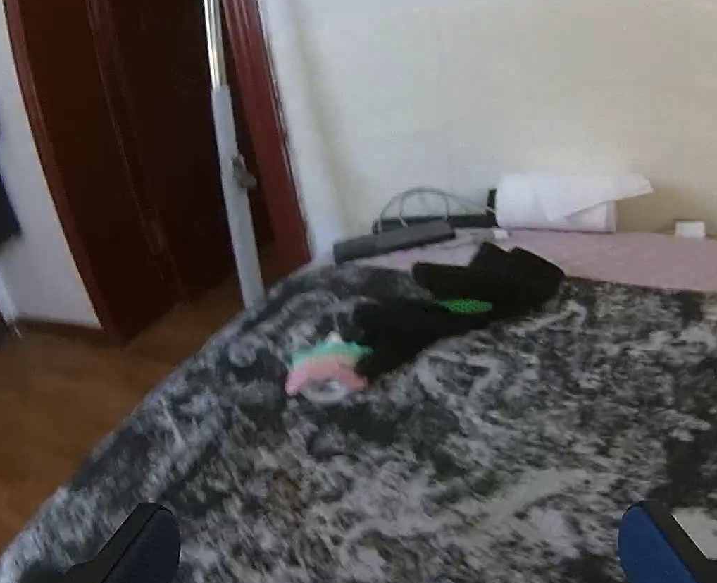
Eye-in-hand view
Roughly how far is the spot at pixel (562, 49) from the spot at pixel (383, 461) in the actual scene?
A: 102 cm
B: 60 cm
=> B
Taking the spot at pixel (598, 97) as the reference, how far behind it is the spot at pixel (453, 103) in depth?
A: 11 cm
B: 22 cm
=> A
How far back from the lens is the spot at pixel (605, 292)?
A: 45 cm
B: 83 cm
=> A
What distance is the spot at pixel (383, 461) from the camera at?
A: 198 cm
B: 106 cm
C: 31 cm
D: 57 cm
=> C
Is the spot at pixel (231, 463) further away from the camera than the spot at pixel (128, 557)?
A: Yes
B: No
=> A
Guess how far the spot at pixel (562, 49) is from the lens.
A: 58 cm
B: 102 cm
=> A
How much distance lies between the spot at pixel (605, 292) and the spot at pixel (453, 103), point to point?
A: 20 cm
B: 40 cm
=> B
